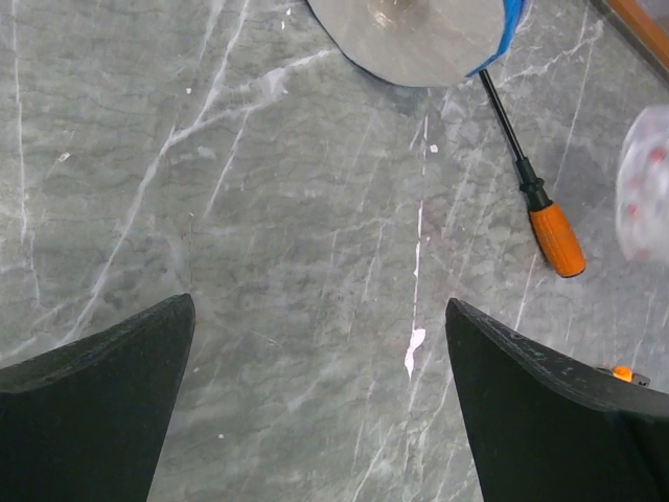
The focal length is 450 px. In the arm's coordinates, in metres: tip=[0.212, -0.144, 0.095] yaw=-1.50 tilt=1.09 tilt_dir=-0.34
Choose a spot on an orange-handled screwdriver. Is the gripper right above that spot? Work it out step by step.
Orange-handled screwdriver: pixel (554, 232)
Going straight down, the gripper lands at: (216, 297)
Gap right in the image: about 0.263 m
Gap up in the image: about 0.050 m
Image right, in the arm's axes = (cos(yaw), sin(yaw)) = (cos(-1.50), sin(-1.50)) = (0.071, -0.997)
Image up, in the arm's axes = (-sin(yaw), cos(yaw)) = (0.997, 0.071)
Move = gap right * image right + gap up * image up = 0.263 * (0.071, -0.997) + 0.050 * (0.997, 0.071) = (0.069, -0.259) m
Target = tip + move = (0.212, -0.144) + (0.069, -0.259) = (0.281, -0.403) m
Length of the move = sqrt(0.069^2 + (-0.259)^2) = 0.268 m
Lined up (within 0.02 m)? 0.268 >= 0.02, so no
